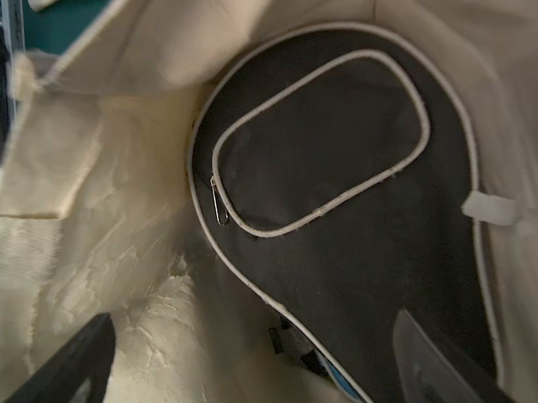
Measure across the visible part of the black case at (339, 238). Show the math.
Real span ≈ 18.4 cm
Edges: (259, 295), (474, 144)
Span in pixels = √((474 − 259)² + (295 − 144)²) = 263 px
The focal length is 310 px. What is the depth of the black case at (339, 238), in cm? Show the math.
Distance = focal length × real span / span in pixels = 310 × 18.4 / 263 = 21.7 cm
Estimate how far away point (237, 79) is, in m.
0.254
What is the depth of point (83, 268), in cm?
16.5
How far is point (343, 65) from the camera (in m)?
0.241
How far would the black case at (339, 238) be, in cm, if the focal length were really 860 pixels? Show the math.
Distance = focal length × real span / span in pixels = 860 × 18.4 / 263 = 60.2 cm
